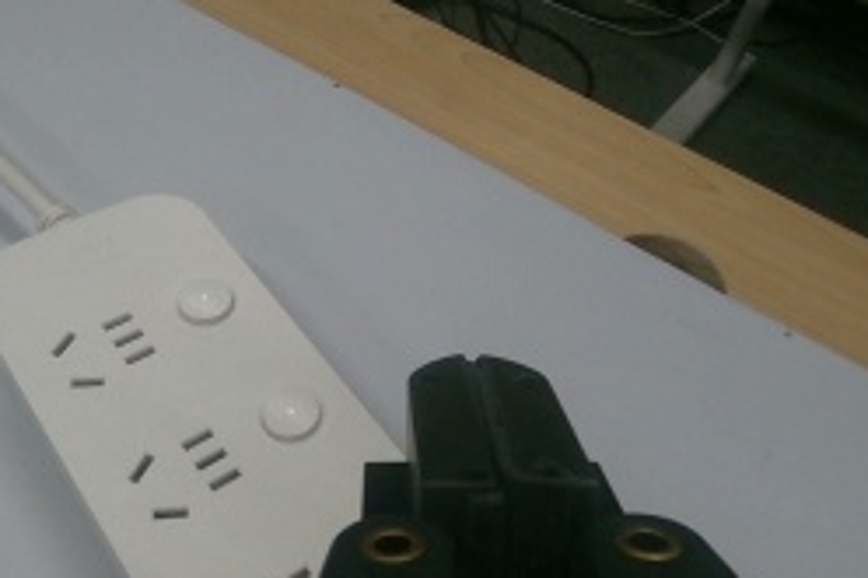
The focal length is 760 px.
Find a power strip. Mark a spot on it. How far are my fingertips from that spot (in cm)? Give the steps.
Where the fingertips would meet: at (447, 415), depth ≈ 11.2 cm
Power strip: at (155, 387), depth ≈ 18.7 cm
Forward = object depth − fingertip depth = 18.7 − 11.2 = 7.5 cm
Right of the fingertips ≈ -6.6 cm
Down from the fingertips ≈ -0.3 cm
Total distance = √(forward² + right² + down²) = √(7.5² + (-6.6)² + (-0.3)²) = 10.0 cm
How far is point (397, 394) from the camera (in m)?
0.231
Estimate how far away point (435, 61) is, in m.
0.361
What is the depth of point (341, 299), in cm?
24.9
